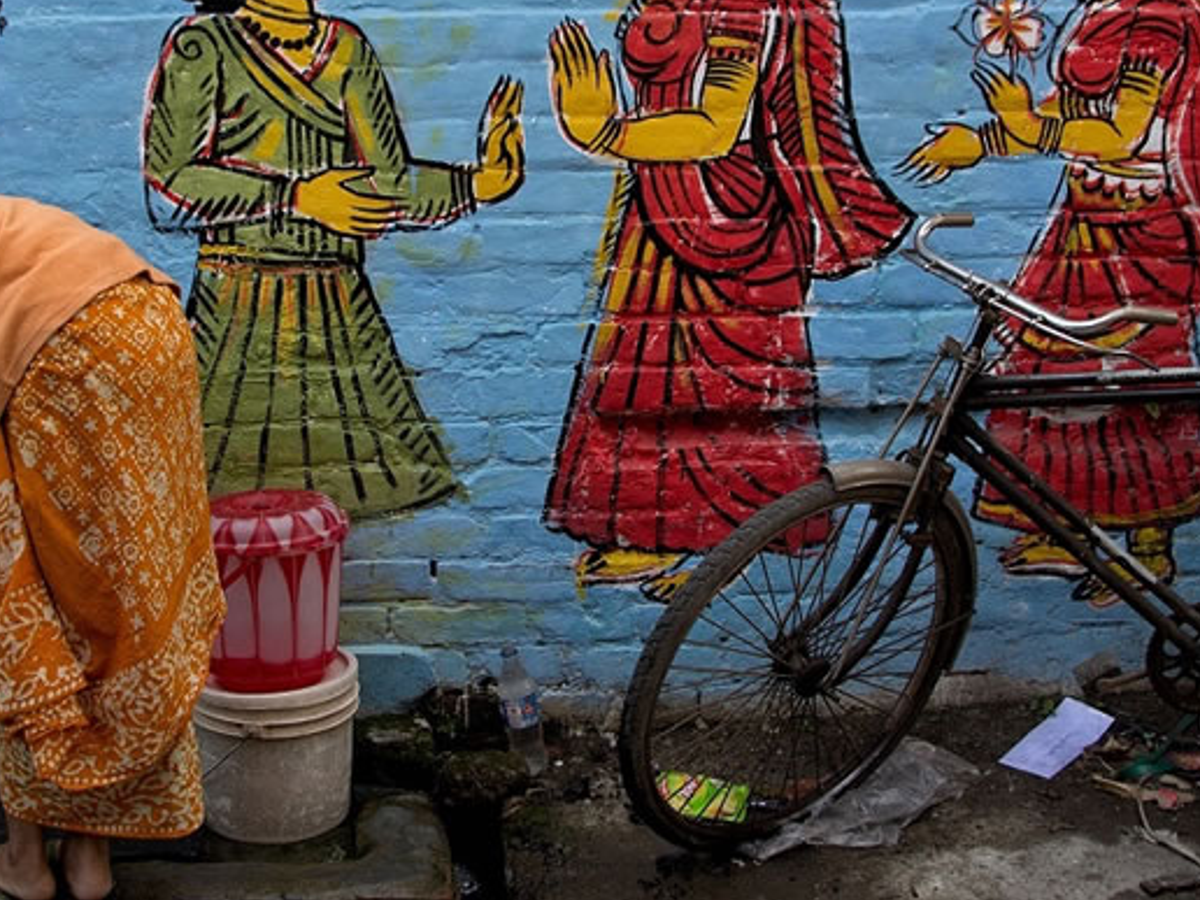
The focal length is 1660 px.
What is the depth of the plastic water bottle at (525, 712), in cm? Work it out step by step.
Opposite edges: (514, 648), (530, 776)
Real size: about 32.0 cm
Size in pixels = sqrt((530 - 514)^2 + (776 - 648)^2) = 129 px
Distance from the camera = focal length * real size / size in pixels = 1660 * 32.0 / 129 = 411.8 cm
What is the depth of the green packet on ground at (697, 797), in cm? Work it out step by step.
Opposite edges: (659, 792), (749, 803)
Real size: about 20.9 cm
Size in pixels = sqrt((749 - 659)^2 + (803 - 792)^2) = 91 px
Distance from the camera = focal length * real size / size in pixels = 1660 * 20.9 / 91 = 381.3 cm
